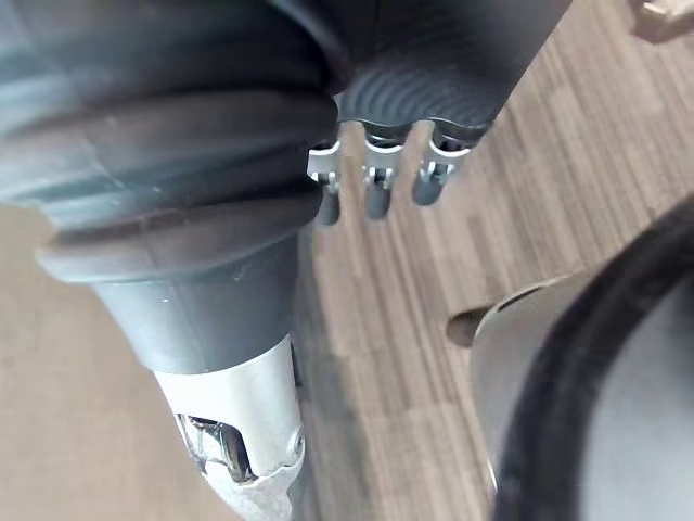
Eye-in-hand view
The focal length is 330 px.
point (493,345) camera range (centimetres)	13.9
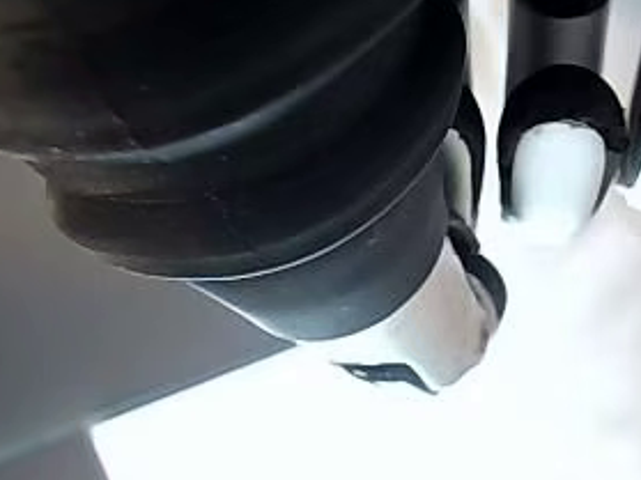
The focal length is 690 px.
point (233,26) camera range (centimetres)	5.1
